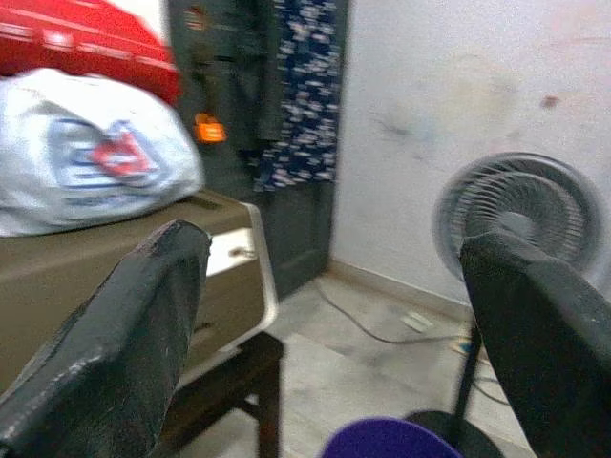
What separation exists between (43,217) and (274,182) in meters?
0.85

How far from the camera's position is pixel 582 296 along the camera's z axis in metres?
0.07

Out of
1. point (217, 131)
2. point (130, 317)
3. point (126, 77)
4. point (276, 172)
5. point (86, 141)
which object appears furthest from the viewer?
point (276, 172)

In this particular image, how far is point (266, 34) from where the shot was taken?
3.536ft

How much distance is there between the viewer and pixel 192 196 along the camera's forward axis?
0.67 meters

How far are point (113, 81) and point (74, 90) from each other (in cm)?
9.9

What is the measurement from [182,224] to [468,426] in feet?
3.89

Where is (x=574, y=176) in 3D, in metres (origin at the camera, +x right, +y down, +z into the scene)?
(0.436, -0.078, 0.635)

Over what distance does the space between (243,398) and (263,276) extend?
0.24 metres

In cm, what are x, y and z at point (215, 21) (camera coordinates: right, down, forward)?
(-24.4, -54.3, 103.4)

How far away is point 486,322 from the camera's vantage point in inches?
3.55

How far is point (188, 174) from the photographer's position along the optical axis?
2.134ft

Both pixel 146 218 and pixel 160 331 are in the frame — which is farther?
pixel 146 218

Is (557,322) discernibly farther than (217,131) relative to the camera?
No

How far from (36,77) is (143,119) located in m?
0.15

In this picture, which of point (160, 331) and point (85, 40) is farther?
point (85, 40)

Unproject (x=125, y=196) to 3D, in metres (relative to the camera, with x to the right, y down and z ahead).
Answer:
(-0.264, -0.042, 0.564)

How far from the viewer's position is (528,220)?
0.67 meters

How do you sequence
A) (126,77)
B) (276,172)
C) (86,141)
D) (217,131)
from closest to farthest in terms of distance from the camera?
(86,141) → (126,77) → (217,131) → (276,172)

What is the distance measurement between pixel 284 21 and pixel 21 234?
983mm

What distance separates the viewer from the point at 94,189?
53.1cm

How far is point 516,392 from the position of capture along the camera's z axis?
0.257 feet

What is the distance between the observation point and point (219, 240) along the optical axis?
22.21 inches
